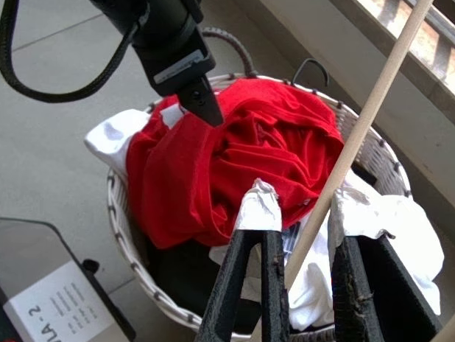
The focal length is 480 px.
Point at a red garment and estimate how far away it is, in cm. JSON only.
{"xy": [194, 163], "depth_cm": 48.5}
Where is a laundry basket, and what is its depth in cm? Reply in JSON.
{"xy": [378, 164], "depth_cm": 62.8}
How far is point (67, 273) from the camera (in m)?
0.60
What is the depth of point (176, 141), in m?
0.49
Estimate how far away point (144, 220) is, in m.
0.53
